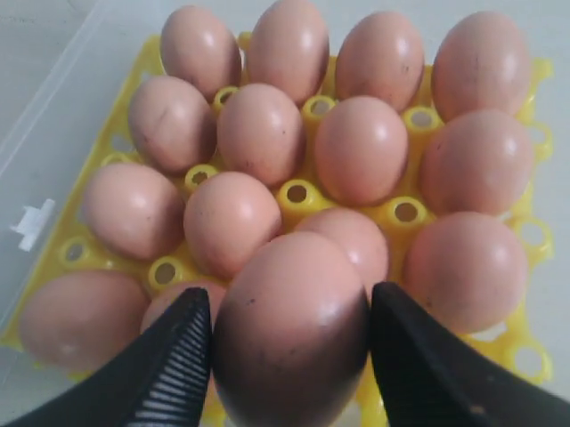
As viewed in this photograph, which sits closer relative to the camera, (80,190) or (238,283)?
(238,283)

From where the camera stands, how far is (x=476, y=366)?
77 millimetres

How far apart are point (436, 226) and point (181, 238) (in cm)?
11.1

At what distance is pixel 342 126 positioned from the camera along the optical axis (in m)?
0.18

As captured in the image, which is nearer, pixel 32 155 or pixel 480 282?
pixel 480 282

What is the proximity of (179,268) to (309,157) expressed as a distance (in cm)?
7.6

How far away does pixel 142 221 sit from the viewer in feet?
0.62

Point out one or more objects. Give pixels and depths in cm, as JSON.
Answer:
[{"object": "held egg", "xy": [289, 330], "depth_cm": 9.8}]

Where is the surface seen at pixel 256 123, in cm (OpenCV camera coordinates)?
(-1.2, -3.1, 18.7)

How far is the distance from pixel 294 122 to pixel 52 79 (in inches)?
5.45

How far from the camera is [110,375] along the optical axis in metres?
0.08

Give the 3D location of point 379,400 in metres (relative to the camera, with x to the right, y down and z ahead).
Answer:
(0.033, 0.070, 0.150)

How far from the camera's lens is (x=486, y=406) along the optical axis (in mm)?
64

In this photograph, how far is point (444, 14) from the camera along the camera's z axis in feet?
0.94

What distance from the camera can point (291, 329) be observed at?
0.322ft

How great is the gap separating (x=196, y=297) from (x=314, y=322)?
0.098 ft

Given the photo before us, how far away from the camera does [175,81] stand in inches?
8.18

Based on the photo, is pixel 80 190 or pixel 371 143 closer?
pixel 371 143
